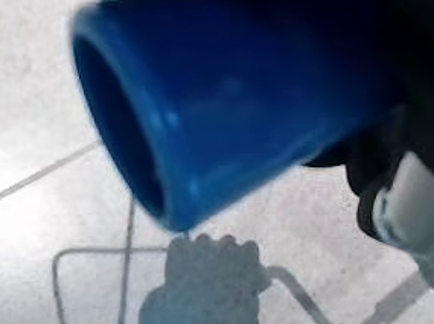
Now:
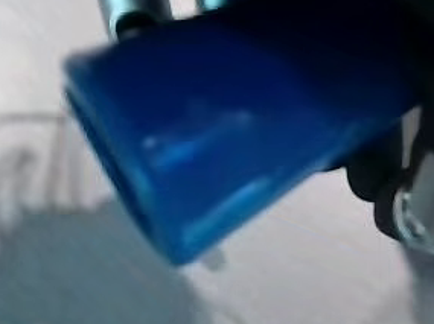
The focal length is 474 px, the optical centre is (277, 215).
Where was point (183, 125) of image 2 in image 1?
moved
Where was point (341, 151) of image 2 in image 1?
on the gripper
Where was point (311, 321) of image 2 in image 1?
out of view
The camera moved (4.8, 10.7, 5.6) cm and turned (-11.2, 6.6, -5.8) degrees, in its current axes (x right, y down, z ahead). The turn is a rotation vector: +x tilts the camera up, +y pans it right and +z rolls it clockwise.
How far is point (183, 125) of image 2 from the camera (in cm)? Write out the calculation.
Same point in image 1: it moved, so can't triangulate
Depth ~ 7.9 cm
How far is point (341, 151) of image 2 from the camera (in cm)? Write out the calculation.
Same point in image 1: it moves with the camera, so can't triangulate
Depth ~ 8.9 cm
